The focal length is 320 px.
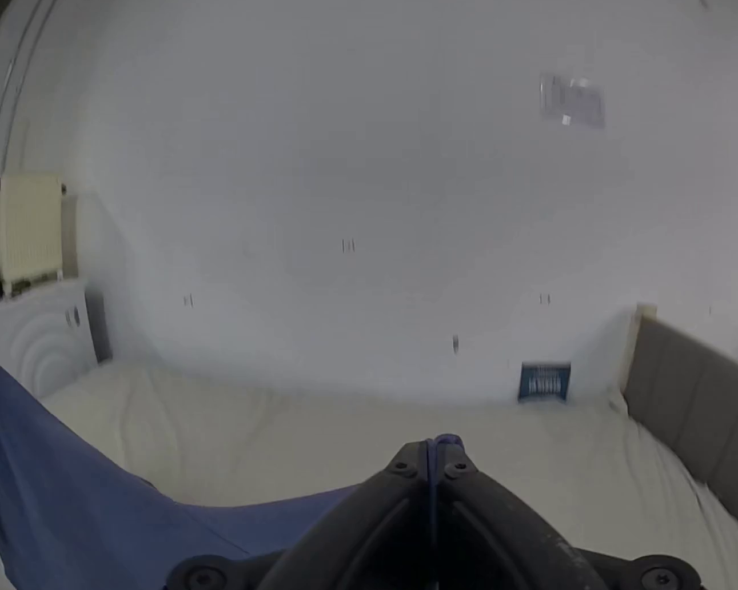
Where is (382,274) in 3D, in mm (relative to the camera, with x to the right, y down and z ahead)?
(38, -61, 967)

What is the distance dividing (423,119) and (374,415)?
871 millimetres

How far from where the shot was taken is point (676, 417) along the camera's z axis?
0.496 meters

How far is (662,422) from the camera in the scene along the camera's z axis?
0.544 metres

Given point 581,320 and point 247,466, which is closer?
point 247,466

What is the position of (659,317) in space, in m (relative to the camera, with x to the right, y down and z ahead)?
(0.986, 0.072, 0.800)

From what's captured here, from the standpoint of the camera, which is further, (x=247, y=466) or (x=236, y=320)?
(x=236, y=320)

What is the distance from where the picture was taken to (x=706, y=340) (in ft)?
2.489

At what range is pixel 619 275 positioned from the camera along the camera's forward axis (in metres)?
0.814

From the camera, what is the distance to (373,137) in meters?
0.896

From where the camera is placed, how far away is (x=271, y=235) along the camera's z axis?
1.014m

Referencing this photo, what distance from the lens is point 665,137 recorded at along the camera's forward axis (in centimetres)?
68.3

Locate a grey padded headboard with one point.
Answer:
(734,434)

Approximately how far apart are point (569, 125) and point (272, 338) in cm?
117.6

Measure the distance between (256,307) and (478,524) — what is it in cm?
108.8

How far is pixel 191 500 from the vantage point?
522 mm

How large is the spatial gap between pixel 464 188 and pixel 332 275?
46.9 centimetres

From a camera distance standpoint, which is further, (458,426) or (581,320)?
(581,320)
